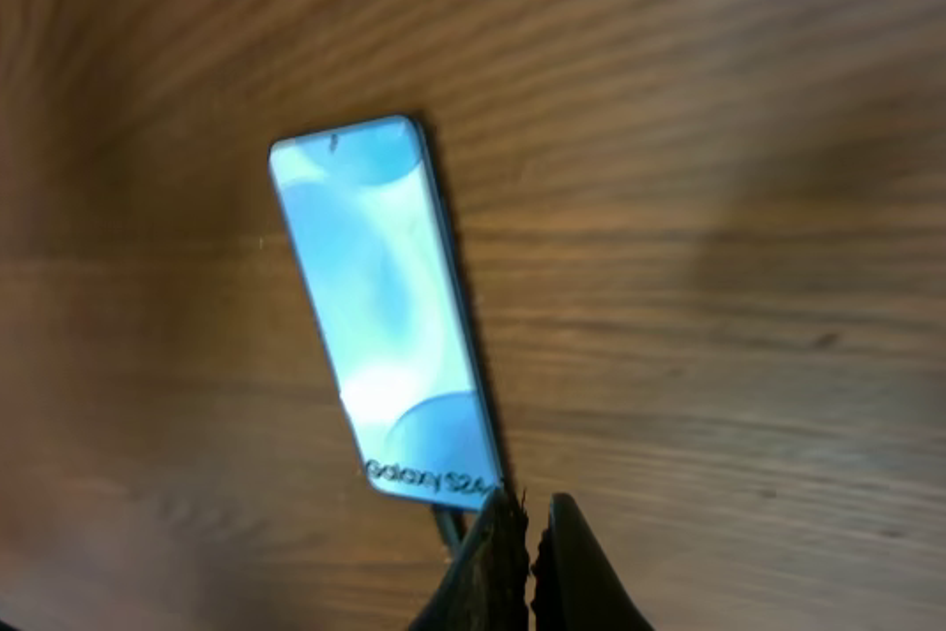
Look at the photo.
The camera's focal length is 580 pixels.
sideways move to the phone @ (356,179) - left by 6.8 centimeters
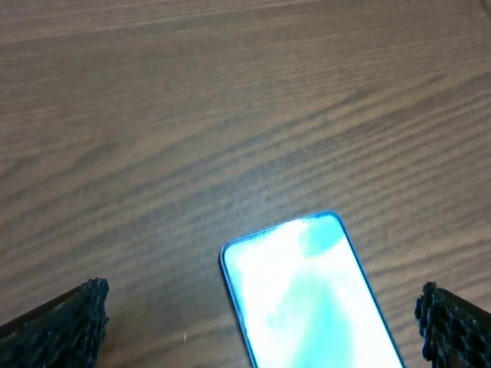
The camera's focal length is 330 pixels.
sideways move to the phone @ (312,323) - right by 2.5 centimeters
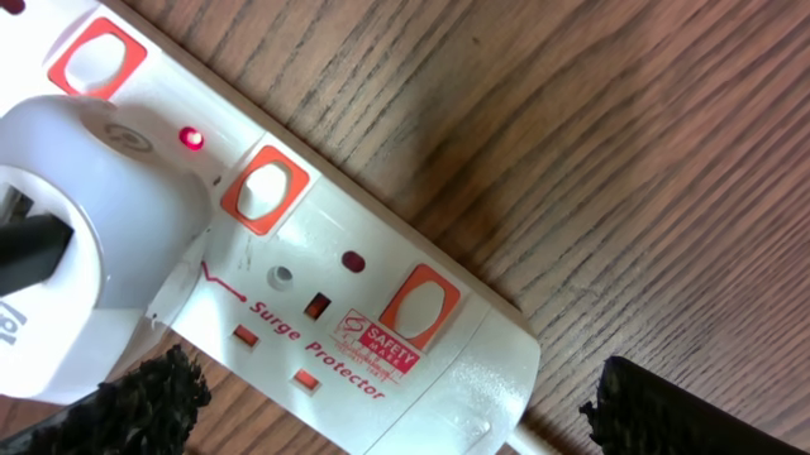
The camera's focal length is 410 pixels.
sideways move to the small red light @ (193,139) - left by 5.6 centimeters
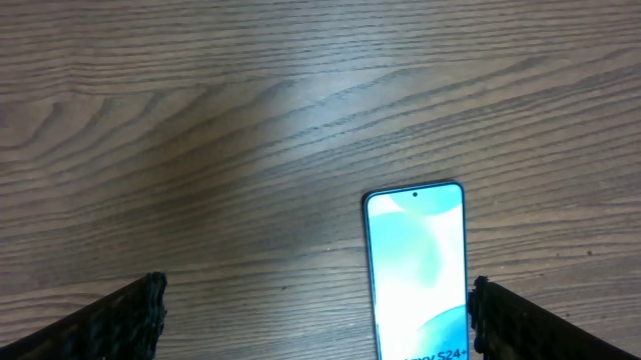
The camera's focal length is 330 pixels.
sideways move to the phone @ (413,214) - right by 6.7 centimeters
